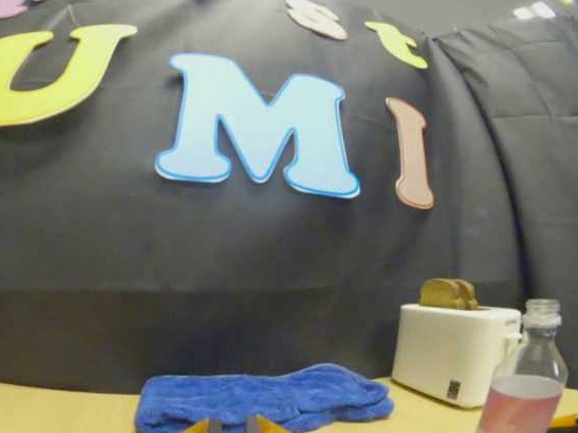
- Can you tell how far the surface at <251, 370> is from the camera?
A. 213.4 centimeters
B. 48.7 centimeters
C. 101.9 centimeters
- B. 48.7 centimeters
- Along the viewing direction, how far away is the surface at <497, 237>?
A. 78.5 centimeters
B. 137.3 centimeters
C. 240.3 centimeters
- A. 78.5 centimeters
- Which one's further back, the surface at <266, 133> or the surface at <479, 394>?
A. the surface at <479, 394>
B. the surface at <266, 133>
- B. the surface at <266, 133>
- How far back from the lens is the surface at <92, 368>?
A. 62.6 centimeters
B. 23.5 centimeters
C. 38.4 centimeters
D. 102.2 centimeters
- C. 38.4 centimeters
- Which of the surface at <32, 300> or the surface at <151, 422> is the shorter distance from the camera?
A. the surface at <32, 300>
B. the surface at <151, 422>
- B. the surface at <151, 422>
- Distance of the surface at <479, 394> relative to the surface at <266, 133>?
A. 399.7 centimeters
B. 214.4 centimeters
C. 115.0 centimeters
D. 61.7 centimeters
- D. 61.7 centimeters
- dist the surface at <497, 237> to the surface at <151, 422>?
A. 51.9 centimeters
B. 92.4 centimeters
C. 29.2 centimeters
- B. 92.4 centimeters
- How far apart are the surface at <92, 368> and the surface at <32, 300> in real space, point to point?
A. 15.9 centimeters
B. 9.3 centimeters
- A. 15.9 centimeters
